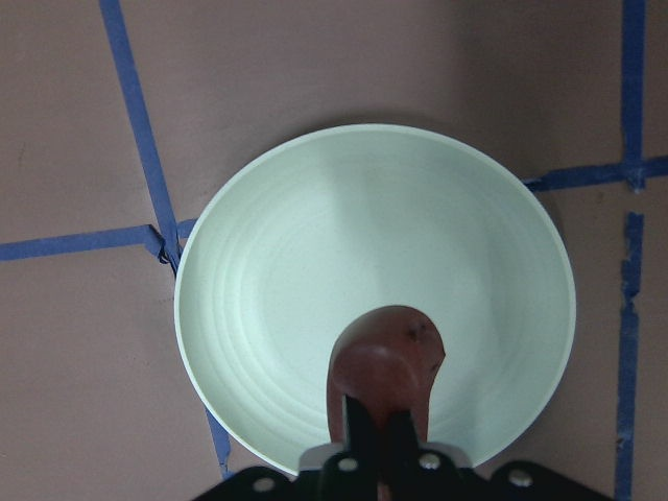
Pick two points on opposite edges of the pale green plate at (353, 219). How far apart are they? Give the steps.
Actual size ≈ 19.4 cm
Edges: (176, 305), (573, 287)
Apparent size = √((573 - 176)² + (305 - 287)²) = 397 px
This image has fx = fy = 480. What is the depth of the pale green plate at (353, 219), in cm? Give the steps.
Distance from the camera = focal length × actual size / apparent size = 480 × 19.4 / 397 = 23.5 cm
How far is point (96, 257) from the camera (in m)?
0.269
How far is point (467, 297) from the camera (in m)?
0.256
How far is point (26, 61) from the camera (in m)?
0.241
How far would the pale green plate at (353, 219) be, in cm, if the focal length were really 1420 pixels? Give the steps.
Distance from the camera = focal length × actual size / apparent size = 1420 × 19.4 / 397 = 69.4 cm
